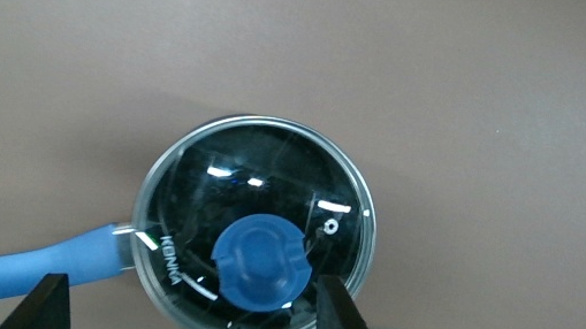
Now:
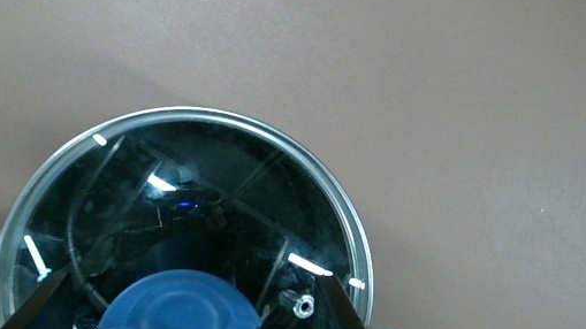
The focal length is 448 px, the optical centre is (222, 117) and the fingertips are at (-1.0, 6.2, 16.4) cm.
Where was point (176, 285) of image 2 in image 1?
[251, 224]
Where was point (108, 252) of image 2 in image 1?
[196, 224]
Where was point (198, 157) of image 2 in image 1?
[243, 148]
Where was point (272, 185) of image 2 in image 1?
[295, 156]
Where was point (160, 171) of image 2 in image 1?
[220, 161]
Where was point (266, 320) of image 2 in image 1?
[312, 250]
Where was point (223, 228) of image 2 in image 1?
[268, 189]
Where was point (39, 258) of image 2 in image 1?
[148, 239]
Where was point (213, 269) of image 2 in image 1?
[270, 212]
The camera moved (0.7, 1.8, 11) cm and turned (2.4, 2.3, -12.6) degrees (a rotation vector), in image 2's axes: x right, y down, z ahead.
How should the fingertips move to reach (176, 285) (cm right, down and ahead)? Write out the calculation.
Match in image 1: (251, 224)
Lens distortion: small
Without the rotation = (251, 224) rotated by (-2.4, -2.3, 12.6) degrees = (207, 246)
Disparity in y = 246 - 285 = -39 px
Pixels from centre = 246 - 117 = 129 px
Depth = (focal length × move down - pixels from centre × move ahead) / disparity = (448 × 1.8 - 129 × 11) / (-39) = (806.4 - 1419) / (-39) = -612.6 / (-39) = 15.7 cm
Right of the camera = (x - centre x) × depth / focal length = (176 - 222) × 15.7 / 448 = -1.6 cm
Down from the camera = (y - centre y) × depth / focal length = (285 - 117) × 15.7 / 448 = 5.9 cm
From the fingertips = (right, down, depth) - fingertips = (-1.6, 5.9, 15.7) - (-1.0, 6.2, 16.4) = (-0.6, -0.3, -0.7) cm
Would the fingertips close on that exact spot? yes
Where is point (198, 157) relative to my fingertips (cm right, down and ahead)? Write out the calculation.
Match in image 1: (243, 148)
Lens distortion: small, but the point shifts too little to triangulate reliably
Depth by eye ≈ 21.0 cm
Right of the camera = (x - centre x) × depth / focal length = (198 - 222) × 21.0 / 448 = -1.1 cm
Down from the camera = (y - centre y) × depth / focal length = (157 - 117) × 21.0 / 448 = 1.9 cm
From the fingertips = (right, down, depth) - fingertips = (-1.1, 1.9, 21.0) - (-1.0, 6.2, 16.4) = (-0.1, -4.3, 4.6) cm
Would the fingertips close on that exact spot? no
